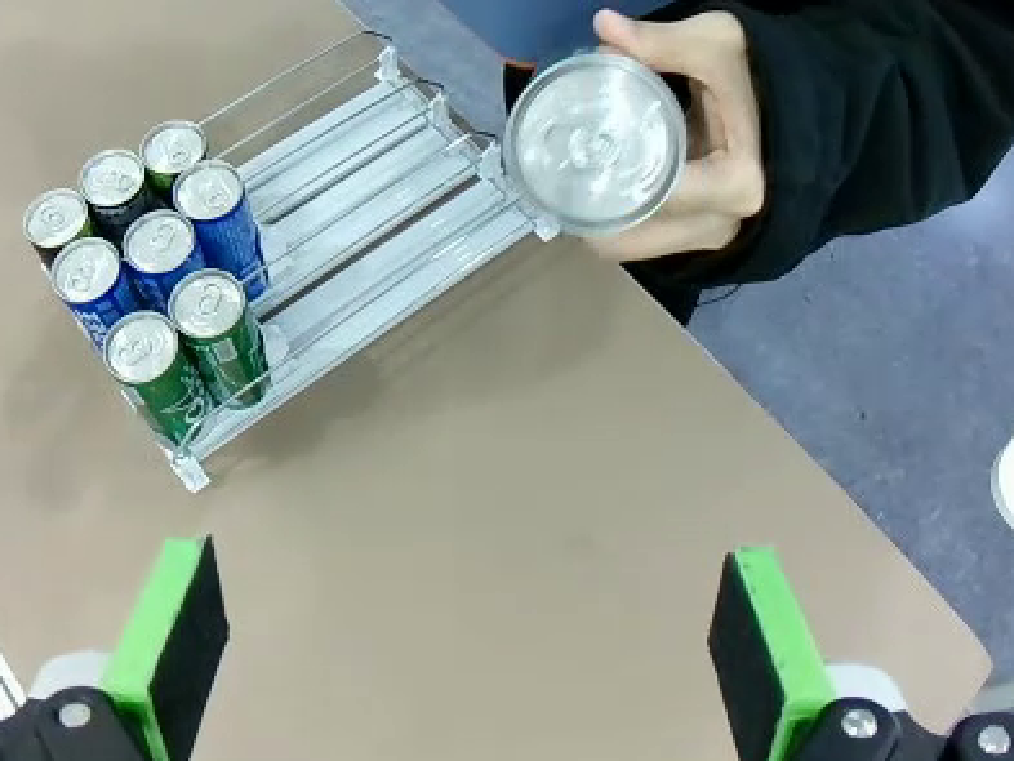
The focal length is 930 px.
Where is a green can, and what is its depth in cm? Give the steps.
Pixel: (210, 310)
Edge pixels: (192, 353), (256, 326)
Size in pixels = sqrt((256 - 192)^2 + (353 - 326)^2) = 69 px
Physical size ≈ 4.8 cm
Depth = focal length * physical size / size in pixels = 930 * 4.8 / 69 = 64.7 cm
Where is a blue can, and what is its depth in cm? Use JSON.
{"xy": [89, 282], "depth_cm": 60.7}
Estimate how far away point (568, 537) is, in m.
0.673
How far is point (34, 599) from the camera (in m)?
0.639
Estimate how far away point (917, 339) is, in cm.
174.7
